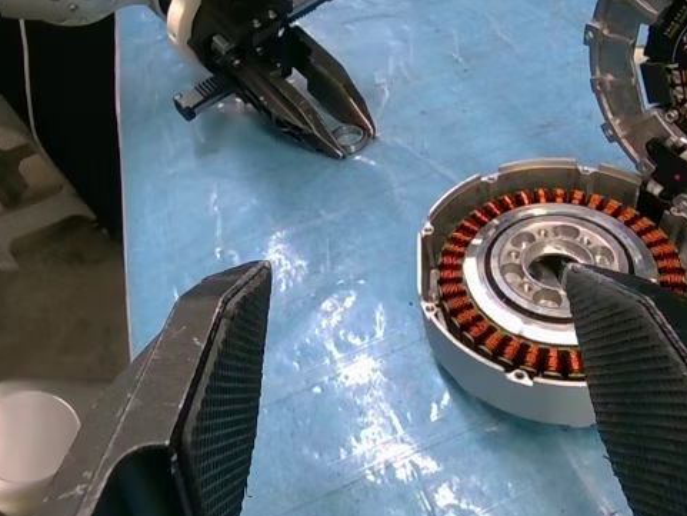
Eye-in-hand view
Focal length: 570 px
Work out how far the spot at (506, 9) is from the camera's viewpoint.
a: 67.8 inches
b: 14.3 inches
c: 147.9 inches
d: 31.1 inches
b: 14.3 inches

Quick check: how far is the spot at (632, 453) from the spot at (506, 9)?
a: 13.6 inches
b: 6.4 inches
a: 13.6 inches

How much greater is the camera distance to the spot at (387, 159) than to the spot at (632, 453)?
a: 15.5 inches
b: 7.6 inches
b: 7.6 inches

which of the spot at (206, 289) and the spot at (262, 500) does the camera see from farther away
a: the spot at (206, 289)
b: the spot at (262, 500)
b: the spot at (262, 500)

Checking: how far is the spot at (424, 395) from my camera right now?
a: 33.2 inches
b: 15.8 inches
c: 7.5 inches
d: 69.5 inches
c: 7.5 inches

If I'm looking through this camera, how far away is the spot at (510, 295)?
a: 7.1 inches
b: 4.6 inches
a: 7.1 inches

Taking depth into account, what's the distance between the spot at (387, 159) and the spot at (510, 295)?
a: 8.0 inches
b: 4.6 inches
b: 4.6 inches

